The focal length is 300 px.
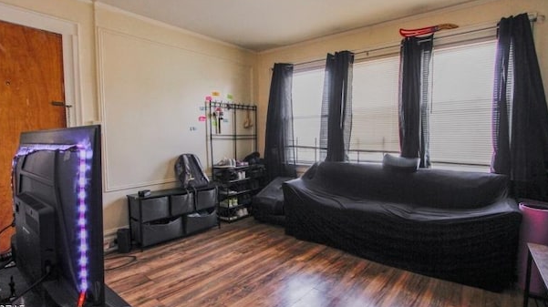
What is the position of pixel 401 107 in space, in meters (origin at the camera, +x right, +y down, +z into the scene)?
(1.45, -0.53, 3.44)

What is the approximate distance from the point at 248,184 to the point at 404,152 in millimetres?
2212

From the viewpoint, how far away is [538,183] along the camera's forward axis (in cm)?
272

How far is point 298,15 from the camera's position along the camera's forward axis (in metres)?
3.41

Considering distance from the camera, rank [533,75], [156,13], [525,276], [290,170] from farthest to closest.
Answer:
[290,170]
[156,13]
[533,75]
[525,276]

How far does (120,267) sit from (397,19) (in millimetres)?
3956

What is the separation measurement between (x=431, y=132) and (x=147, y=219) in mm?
3262

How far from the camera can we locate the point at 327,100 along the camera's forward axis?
404 cm

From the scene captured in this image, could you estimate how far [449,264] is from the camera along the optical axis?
252 centimetres

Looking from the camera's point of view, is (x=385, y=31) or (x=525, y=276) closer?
(x=525, y=276)

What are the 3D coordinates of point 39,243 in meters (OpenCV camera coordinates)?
(-0.60, 0.23, 0.75)

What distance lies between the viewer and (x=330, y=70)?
157 inches

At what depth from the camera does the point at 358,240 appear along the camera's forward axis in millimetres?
2981

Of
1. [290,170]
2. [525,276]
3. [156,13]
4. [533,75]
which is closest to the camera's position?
[525,276]

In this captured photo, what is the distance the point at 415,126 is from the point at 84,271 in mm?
3380

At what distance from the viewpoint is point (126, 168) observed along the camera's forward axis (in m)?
3.30

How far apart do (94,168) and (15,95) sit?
2727mm

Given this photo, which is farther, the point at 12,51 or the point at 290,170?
the point at 290,170

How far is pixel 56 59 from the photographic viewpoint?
2.78m

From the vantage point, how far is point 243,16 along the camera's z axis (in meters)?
3.41

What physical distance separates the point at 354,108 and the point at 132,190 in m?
2.90

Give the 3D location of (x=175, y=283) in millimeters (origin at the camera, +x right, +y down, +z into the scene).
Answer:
(-816, 1080, 2449)
